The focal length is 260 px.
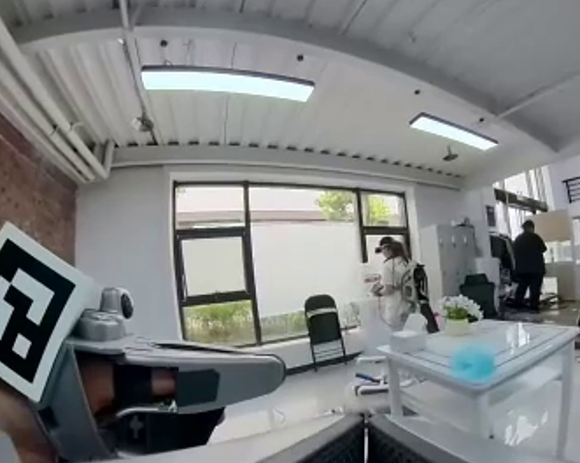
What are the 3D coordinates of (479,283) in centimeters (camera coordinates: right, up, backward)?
(268.5, -66.3, -312.8)

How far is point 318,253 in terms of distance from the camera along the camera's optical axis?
12.817 ft

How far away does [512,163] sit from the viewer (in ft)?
11.01

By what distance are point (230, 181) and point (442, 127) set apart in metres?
2.72

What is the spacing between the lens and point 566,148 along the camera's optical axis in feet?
8.11

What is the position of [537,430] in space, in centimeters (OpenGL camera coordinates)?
(150.7, -123.0, -89.4)

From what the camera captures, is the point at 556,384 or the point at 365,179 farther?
the point at 365,179

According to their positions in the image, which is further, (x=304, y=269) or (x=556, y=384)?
(x=304, y=269)

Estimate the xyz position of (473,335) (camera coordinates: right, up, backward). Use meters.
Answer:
(0.852, -0.474, -0.982)

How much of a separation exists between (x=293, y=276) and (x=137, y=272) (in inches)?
77.31

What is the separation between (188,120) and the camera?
2890mm

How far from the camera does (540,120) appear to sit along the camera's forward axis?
2.33 metres

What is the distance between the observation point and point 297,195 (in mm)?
4018

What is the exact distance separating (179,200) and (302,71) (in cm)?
222.8

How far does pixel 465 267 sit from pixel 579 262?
2809 millimetres

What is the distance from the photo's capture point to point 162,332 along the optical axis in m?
3.01

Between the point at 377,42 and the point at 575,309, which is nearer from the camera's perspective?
the point at 377,42

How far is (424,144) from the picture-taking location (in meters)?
3.44

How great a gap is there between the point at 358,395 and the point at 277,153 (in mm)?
3095

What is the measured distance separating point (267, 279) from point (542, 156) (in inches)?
174.37

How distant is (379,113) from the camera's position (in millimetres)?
2842
